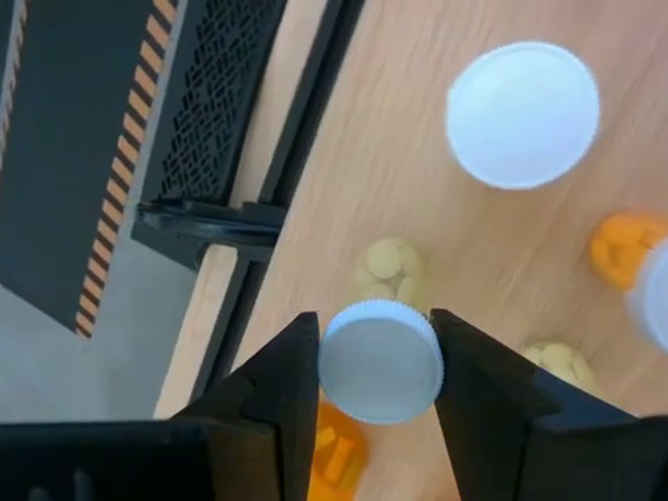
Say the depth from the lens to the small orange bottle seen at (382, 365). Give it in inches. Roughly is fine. 4 in, roughly.
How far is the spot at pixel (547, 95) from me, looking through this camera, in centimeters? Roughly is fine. Close to 8 cm.
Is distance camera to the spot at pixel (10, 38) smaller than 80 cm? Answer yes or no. No
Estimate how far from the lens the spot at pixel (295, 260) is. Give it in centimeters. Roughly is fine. Maybe 17 cm.
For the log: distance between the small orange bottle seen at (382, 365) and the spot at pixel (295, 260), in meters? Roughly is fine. Around 0.09 m, point to point.
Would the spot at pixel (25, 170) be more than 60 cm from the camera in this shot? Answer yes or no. Yes
